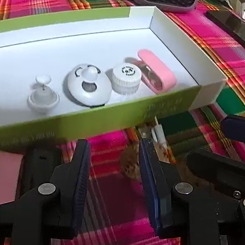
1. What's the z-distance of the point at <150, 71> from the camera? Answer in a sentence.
That's 8.4 inches.
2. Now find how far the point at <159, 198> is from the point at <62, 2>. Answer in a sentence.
I get 13.8 inches.
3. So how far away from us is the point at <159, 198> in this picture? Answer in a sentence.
The depth is 3.1 inches.
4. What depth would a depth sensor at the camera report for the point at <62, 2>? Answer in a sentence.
That's 12.7 inches.
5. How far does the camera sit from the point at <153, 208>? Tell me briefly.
Approximately 3.2 inches.
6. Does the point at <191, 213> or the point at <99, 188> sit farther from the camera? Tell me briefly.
Looks like the point at <99, 188>.
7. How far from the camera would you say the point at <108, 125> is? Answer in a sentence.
The depth is 6.7 inches.
